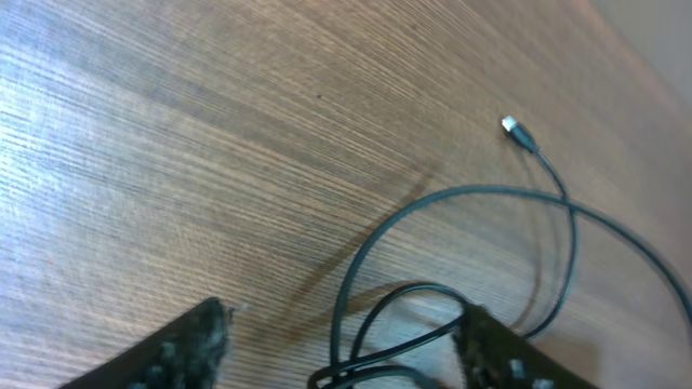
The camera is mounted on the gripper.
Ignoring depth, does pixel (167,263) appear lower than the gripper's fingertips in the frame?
No.
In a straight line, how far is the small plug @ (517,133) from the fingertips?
Estimated at 7.3 in.
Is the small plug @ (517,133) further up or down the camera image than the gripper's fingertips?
In the camera image, the small plug @ (517,133) appears further up.
